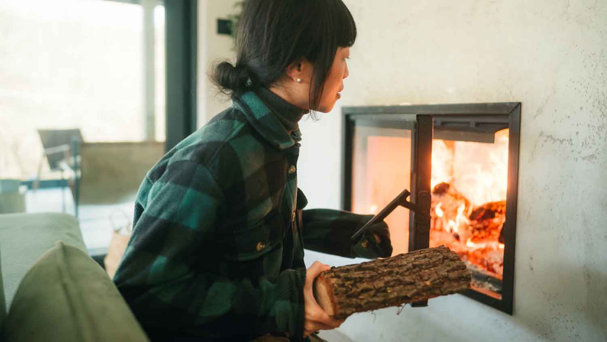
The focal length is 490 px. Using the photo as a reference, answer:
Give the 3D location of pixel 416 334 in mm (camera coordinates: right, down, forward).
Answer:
(363, 525, 1574)

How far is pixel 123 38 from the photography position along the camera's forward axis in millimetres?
2578

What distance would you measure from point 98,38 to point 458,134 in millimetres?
1940

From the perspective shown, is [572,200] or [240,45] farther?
[572,200]

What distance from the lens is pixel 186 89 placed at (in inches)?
110

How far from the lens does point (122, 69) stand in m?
2.60

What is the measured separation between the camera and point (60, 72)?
2.45 meters

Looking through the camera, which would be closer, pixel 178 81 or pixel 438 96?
pixel 438 96

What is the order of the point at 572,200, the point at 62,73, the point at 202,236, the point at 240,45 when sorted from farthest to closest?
the point at 62,73, the point at 572,200, the point at 240,45, the point at 202,236

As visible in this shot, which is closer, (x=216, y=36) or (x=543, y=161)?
(x=543, y=161)

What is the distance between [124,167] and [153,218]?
6.93 feet

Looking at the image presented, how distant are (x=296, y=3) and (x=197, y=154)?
33cm

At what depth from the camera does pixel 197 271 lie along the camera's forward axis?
81 centimetres

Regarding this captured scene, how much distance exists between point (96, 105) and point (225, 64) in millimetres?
1860

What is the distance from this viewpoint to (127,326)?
514 mm

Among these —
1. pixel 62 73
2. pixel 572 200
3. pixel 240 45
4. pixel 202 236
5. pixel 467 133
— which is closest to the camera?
pixel 202 236

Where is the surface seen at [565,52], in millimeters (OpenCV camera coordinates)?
(600, -270, 1115)

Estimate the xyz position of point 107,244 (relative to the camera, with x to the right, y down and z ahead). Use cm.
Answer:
(-109, 40, 270)

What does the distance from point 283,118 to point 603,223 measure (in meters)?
0.74

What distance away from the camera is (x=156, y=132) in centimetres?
275

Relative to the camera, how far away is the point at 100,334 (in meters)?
0.47

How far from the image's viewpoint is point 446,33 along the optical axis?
1.43 m

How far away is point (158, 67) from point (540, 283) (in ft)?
7.25
